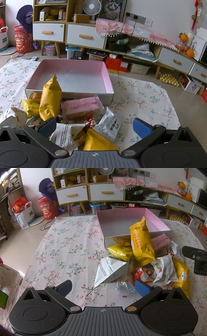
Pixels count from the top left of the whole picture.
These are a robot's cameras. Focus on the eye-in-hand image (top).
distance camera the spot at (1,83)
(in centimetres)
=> about 31.9 cm
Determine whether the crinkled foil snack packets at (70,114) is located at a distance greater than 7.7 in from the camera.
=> yes
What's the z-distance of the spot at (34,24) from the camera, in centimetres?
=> about 93.3 cm
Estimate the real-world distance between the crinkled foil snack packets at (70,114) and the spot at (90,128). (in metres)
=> about 0.056 m
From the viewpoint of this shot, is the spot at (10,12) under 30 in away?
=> no
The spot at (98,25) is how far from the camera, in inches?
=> about 37.6 in
